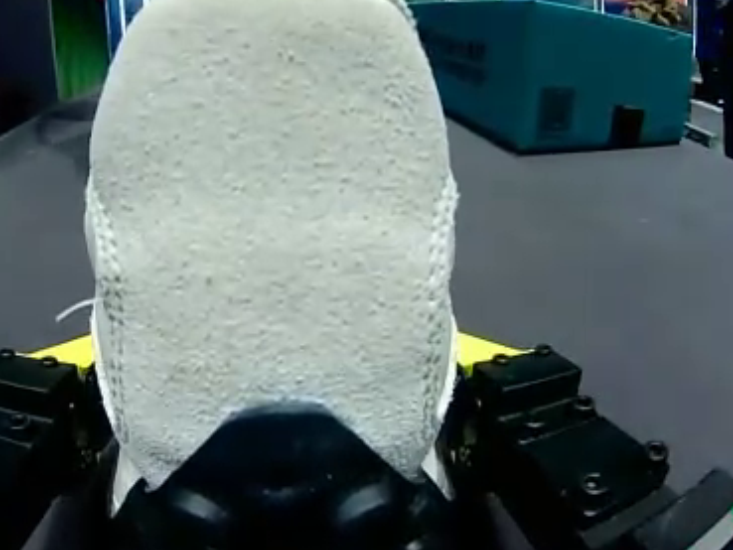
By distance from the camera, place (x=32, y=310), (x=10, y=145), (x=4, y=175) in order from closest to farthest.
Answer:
1. (x=32, y=310)
2. (x=4, y=175)
3. (x=10, y=145)

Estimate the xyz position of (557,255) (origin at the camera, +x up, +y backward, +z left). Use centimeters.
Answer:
(0.6, -22.2, -10.8)

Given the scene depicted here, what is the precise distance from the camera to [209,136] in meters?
0.057

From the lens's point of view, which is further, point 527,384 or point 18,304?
point 18,304

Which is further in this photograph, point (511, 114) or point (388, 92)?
point (511, 114)

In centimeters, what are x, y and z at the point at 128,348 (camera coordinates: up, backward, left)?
(-1.4, -6.1, 3.8)

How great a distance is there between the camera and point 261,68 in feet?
0.185

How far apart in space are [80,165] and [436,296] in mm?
374

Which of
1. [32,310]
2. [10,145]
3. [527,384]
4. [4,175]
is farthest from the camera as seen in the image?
[10,145]

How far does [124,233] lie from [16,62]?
15.611 ft

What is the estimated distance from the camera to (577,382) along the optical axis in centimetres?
8.1

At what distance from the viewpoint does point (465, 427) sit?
8.7 centimetres

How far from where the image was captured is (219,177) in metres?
0.059

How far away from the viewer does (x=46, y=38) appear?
268.8cm

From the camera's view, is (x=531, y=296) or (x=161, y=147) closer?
(x=161, y=147)

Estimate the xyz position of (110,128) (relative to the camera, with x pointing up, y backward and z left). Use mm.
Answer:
(22, -55, 40)

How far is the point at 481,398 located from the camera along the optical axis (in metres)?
0.082

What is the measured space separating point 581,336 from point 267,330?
0.499ft

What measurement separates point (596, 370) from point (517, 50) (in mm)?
296

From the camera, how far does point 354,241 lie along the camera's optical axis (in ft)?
0.212

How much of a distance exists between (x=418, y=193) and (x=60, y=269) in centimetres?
20.3

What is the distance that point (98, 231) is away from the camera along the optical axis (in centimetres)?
5.8

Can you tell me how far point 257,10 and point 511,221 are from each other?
229mm
